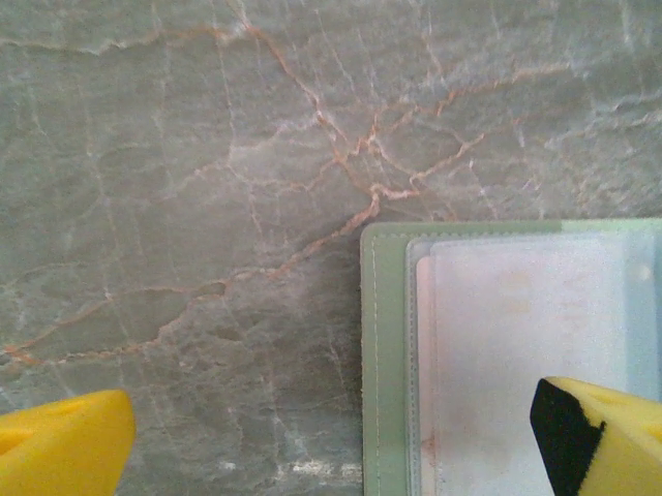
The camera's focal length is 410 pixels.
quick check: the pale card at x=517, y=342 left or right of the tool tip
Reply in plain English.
Right for the pale card at x=517, y=342.

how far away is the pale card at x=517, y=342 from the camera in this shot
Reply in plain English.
0.112 m or so.

